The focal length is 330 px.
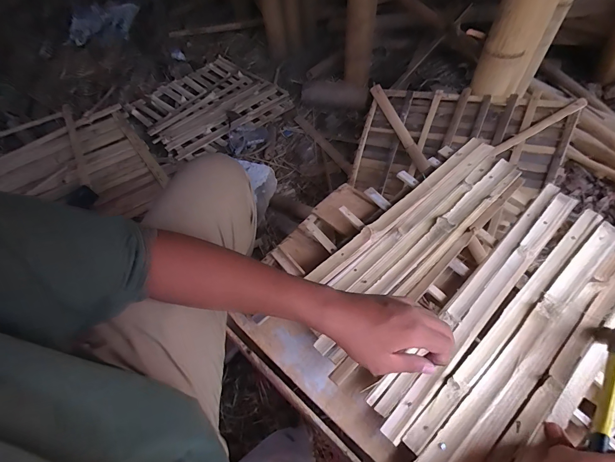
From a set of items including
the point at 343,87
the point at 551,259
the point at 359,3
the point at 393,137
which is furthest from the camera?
the point at 343,87

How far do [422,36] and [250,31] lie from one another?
2.599 ft

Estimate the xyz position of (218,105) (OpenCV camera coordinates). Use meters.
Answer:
(-0.338, -0.477, 1.255)

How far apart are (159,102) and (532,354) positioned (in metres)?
1.404

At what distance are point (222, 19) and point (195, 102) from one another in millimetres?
688

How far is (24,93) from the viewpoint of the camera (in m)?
1.260

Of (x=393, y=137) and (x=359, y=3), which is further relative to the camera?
(x=359, y=3)

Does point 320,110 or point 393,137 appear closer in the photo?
point 393,137

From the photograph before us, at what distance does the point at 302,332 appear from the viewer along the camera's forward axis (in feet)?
1.694

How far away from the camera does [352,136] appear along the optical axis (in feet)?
4.003

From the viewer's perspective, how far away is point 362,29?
111.6 cm

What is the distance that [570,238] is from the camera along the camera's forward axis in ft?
1.792

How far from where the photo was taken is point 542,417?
0.411 metres

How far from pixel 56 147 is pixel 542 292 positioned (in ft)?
4.424

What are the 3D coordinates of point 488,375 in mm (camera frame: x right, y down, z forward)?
(241, 192, 440)

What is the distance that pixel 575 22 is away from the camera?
1.162 metres

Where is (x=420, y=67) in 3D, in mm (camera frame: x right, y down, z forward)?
(485, -698, 1418)

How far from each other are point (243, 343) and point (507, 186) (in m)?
0.541

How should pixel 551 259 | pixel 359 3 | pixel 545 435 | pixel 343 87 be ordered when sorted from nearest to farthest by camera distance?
pixel 545 435
pixel 551 259
pixel 359 3
pixel 343 87

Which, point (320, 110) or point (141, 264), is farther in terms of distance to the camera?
point (320, 110)

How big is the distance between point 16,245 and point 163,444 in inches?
9.06

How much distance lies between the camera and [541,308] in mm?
482

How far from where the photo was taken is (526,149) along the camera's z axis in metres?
0.799
